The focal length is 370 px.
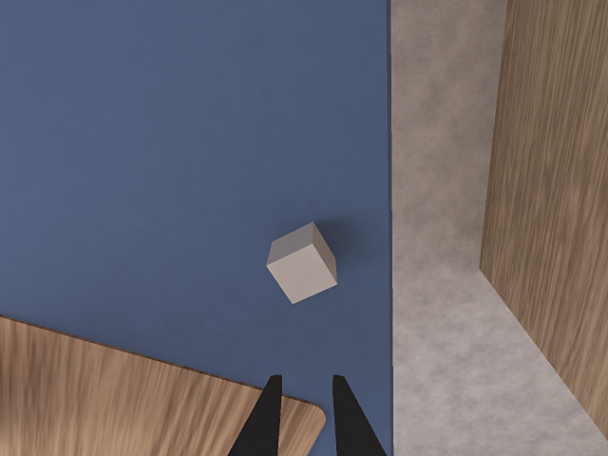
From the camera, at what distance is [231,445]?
23.2 centimetres

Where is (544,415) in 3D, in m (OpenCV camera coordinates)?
(0.689, 0.537, 1.066)

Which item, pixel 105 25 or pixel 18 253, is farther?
pixel 18 253

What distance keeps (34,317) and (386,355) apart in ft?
0.62

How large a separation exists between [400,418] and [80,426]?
1.05 m

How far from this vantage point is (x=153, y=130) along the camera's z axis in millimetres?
154

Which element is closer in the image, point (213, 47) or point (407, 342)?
point (213, 47)

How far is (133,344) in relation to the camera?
203mm

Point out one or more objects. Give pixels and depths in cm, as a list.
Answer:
- cube [302,263]: 15.2 cm

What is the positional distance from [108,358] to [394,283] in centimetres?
76.8

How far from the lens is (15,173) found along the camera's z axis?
164 millimetres

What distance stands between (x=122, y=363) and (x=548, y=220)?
61.1 centimetres

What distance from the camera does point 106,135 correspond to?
155 millimetres

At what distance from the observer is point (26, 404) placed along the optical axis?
22.4 centimetres

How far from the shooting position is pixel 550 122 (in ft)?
1.81

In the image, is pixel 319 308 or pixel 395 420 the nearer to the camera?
pixel 319 308

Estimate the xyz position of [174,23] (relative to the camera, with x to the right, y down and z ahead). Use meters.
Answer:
(-0.048, -0.075, 0.137)

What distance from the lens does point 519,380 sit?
101.3cm
